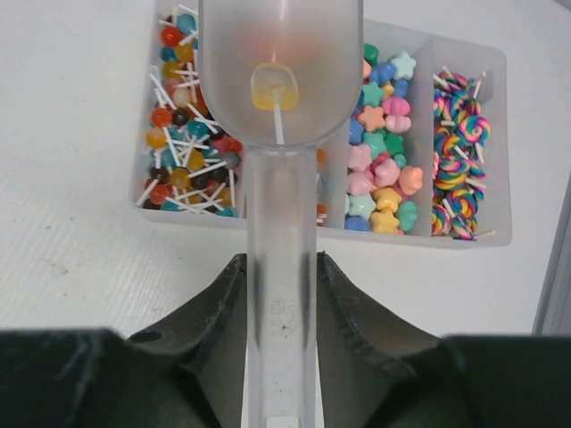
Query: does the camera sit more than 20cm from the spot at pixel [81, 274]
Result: yep
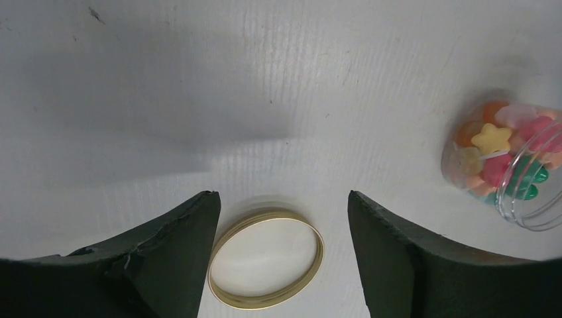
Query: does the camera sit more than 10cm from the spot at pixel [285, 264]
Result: yep
